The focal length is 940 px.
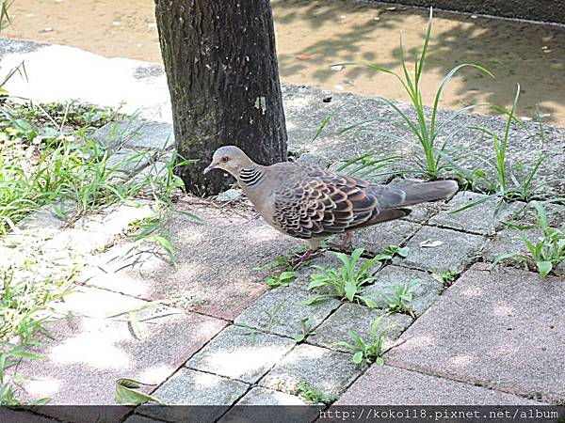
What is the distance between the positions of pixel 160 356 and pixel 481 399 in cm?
122

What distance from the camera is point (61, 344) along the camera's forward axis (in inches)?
147

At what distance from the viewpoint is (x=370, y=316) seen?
3750mm

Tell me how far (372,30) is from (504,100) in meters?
1.74

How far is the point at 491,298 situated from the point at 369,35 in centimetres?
446

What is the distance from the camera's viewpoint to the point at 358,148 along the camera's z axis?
5.15 m

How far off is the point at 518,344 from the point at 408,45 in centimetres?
452

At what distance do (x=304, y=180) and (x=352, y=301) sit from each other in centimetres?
60

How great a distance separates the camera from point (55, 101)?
19.1 ft

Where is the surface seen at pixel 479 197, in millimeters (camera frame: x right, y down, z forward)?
(963, -67, 4598)

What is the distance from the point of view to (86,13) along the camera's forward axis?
8.73 m

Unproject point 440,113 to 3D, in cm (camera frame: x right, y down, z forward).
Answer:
(93, -58, 554)

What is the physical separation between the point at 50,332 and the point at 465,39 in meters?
4.98

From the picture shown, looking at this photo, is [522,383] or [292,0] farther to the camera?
[292,0]

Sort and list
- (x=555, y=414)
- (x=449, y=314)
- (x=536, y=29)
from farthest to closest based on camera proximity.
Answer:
(x=536, y=29) > (x=449, y=314) > (x=555, y=414)

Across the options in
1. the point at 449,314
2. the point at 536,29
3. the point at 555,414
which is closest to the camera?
the point at 555,414

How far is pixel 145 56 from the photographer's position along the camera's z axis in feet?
25.5

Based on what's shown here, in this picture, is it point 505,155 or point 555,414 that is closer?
point 555,414

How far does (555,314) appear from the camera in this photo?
3695mm

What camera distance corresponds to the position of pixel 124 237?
14.7 ft

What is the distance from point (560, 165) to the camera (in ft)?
15.8

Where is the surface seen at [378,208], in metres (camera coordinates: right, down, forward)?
(0.41, -0.01, 4.04)

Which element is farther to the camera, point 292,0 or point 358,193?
point 292,0
